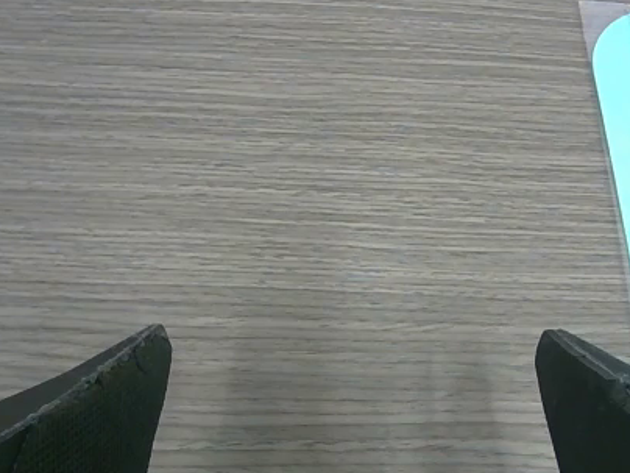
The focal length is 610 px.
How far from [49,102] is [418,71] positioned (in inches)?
5.54

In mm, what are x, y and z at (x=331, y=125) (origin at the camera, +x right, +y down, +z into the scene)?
(7, -41, 233)

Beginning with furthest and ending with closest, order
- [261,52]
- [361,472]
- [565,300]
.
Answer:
[261,52] → [565,300] → [361,472]

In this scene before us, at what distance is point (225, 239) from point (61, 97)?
88mm

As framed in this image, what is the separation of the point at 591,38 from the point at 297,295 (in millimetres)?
165

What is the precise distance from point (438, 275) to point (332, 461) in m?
0.07

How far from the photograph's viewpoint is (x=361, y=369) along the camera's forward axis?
191 millimetres

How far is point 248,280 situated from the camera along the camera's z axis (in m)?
0.21

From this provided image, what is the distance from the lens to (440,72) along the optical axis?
0.796 feet

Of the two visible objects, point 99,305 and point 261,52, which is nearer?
point 99,305

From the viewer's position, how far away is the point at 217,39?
0.828 feet

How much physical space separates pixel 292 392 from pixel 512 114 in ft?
0.44

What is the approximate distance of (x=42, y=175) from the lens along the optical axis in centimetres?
22.6

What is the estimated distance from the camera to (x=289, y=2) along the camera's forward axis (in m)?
0.26

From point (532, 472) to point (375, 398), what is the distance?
0.05m

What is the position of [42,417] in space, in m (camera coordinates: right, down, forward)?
(-0.041, 0.027, 0.095)

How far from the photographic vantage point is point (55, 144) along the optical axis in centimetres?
23.2

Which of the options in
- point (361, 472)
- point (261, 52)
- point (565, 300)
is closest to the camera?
point (361, 472)

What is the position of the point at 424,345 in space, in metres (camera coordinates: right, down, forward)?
(0.036, 0.035, 0.194)

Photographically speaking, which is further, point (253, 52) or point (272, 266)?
point (253, 52)

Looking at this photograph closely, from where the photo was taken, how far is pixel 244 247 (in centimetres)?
21.1

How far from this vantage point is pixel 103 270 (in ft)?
0.69
